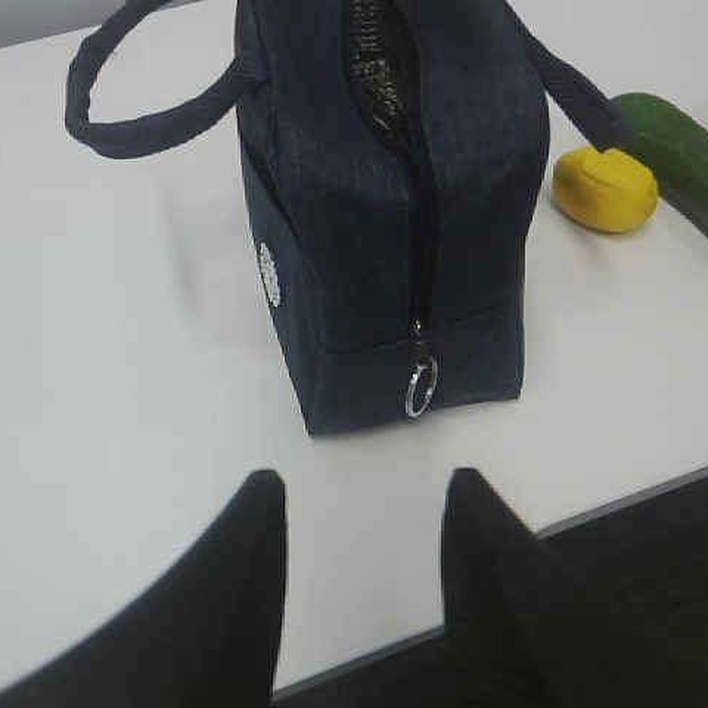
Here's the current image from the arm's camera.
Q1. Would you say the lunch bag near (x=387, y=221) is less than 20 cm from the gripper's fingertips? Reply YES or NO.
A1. YES.

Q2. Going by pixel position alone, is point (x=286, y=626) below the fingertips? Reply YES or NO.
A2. YES.

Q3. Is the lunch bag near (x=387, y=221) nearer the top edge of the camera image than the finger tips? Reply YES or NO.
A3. YES.

